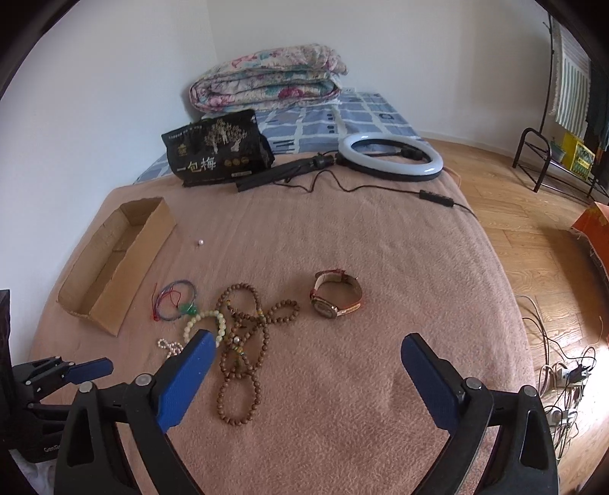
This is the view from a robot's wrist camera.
point (x=286, y=166) depth (from camera) (mm) ... 445
depth of the watch seen at (x=337, y=293) (mm) ... 279
estimated depth of point (x=340, y=413) (mm) ... 193
